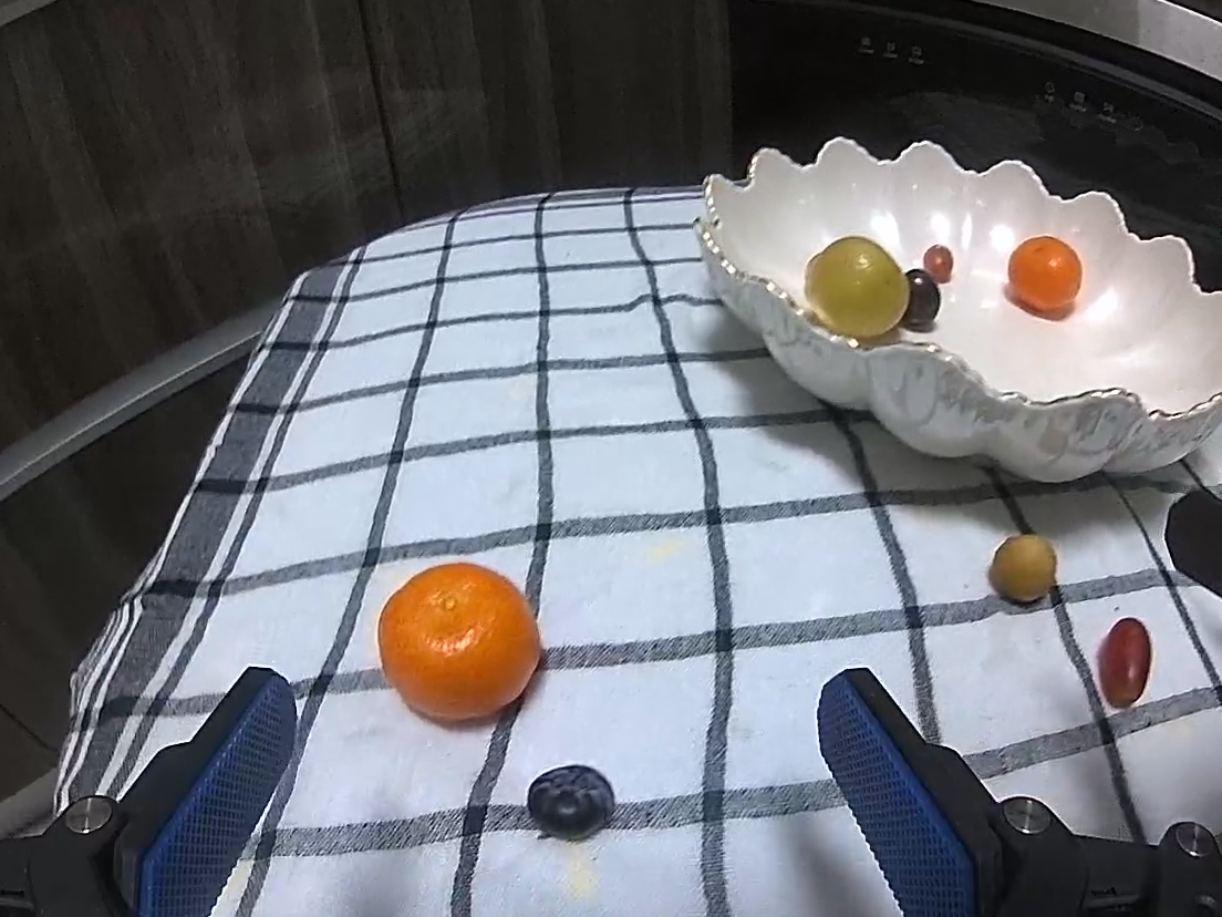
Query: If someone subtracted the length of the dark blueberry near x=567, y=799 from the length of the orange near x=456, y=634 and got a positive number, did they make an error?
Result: no
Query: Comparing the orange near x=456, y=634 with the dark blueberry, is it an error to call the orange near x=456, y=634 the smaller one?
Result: yes
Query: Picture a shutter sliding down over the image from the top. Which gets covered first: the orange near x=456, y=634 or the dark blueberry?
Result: the orange
